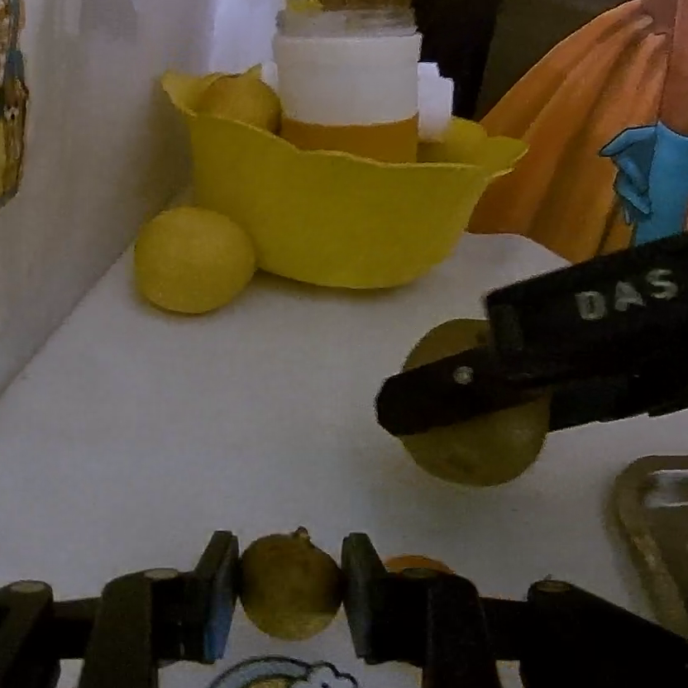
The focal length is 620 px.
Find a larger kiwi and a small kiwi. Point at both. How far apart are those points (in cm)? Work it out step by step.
Larger kiwi: pixel (478, 443), depth ≈ 18.0 cm
Small kiwi: pixel (289, 590), depth ≈ 13.4 cm
Gap in the image plane ≈ 6.5 cm
Depth gap = 18.0 - 13.4 = 4.6 cm
Distance = sqrt(gap in the image plane^2 + depth gap^2) = sqrt(6.5^2 + 4.6^2) = 8.0 cm
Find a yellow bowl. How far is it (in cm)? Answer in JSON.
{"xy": [333, 216], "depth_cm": 29.5}
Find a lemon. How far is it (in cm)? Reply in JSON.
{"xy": [192, 259], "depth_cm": 29.0}
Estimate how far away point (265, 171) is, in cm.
28.6
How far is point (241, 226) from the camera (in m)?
0.315
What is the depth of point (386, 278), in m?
0.341
